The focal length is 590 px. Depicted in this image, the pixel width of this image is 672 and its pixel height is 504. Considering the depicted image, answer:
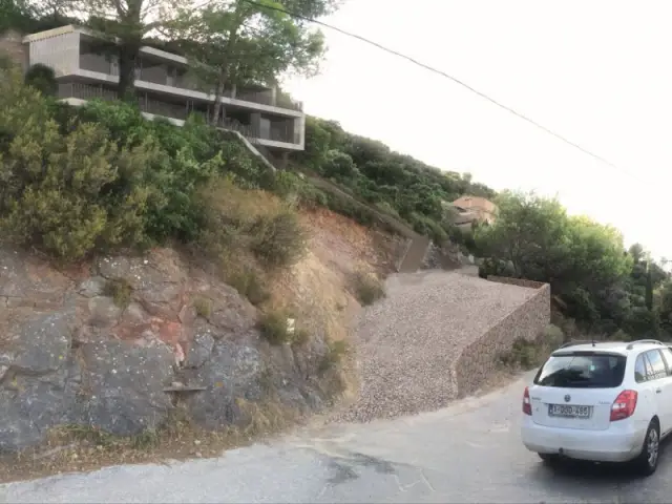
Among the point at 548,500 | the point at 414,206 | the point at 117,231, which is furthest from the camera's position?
the point at 414,206

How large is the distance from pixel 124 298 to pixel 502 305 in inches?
435

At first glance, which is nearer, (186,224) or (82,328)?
(82,328)

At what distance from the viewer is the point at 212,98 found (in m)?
25.1

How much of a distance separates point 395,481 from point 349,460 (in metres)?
0.97

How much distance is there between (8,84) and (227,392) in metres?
8.09

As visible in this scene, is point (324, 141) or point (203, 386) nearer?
point (203, 386)

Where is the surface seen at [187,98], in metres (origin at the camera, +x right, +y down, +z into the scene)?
(-6.14, -6.36, 24.55)

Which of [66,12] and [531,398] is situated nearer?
[531,398]

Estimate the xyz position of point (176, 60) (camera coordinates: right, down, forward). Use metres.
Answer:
(-6.55, -7.89, 24.45)

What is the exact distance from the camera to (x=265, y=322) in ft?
35.5

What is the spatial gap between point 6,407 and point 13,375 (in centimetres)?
46

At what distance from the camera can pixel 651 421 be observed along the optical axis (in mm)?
7184

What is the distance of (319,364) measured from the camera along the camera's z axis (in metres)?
11.7

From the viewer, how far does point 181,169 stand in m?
12.9

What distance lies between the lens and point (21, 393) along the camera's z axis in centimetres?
788

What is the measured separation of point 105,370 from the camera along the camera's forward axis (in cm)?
861

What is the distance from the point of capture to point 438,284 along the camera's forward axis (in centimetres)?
1973

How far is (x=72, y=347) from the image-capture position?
866cm

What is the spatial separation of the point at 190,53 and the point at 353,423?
17.8 m

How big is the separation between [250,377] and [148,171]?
14.3 feet

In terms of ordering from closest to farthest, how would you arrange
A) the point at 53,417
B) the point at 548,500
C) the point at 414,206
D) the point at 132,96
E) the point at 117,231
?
1. the point at 548,500
2. the point at 53,417
3. the point at 117,231
4. the point at 132,96
5. the point at 414,206

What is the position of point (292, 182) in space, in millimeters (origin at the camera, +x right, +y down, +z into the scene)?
(-1412, -2263, 19250)
